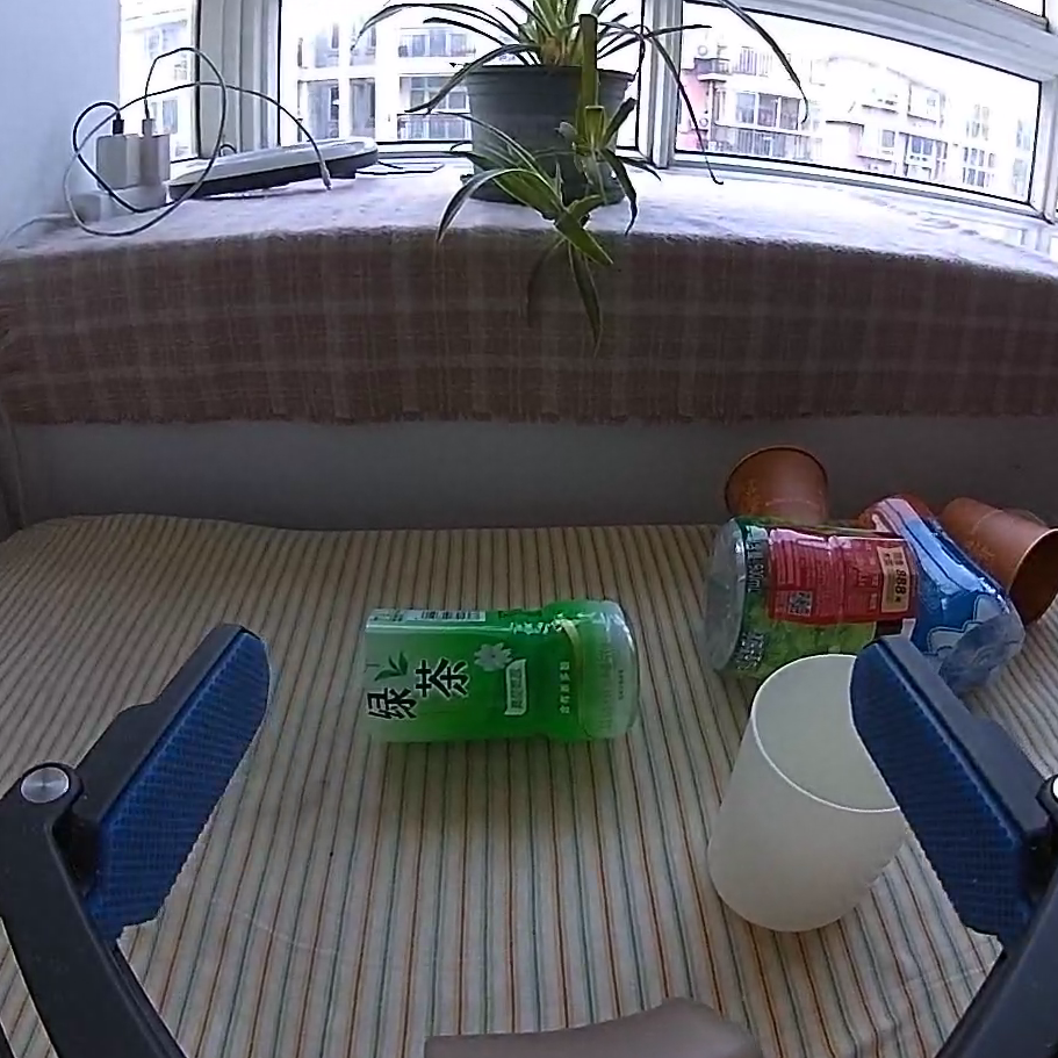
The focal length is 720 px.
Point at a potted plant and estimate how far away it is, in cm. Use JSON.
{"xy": [540, 96], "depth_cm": 51.9}
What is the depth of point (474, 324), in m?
0.463
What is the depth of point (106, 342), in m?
0.436
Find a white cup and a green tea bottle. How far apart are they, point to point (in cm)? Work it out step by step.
White cup: pixel (796, 805), depth ~ 18.8 cm
Green tea bottle: pixel (499, 677), depth ~ 28.5 cm
Difference in the image plane ~ 9.7 cm
Depth difference = 28.5 - 18.8 = 9.7 cm
Straight-line distance = sqrt(difference in the image plane**2 + depth difference**2) = sqrt(9.7**2 + 9.7**2) = 13.7 cm
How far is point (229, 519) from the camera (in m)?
0.501
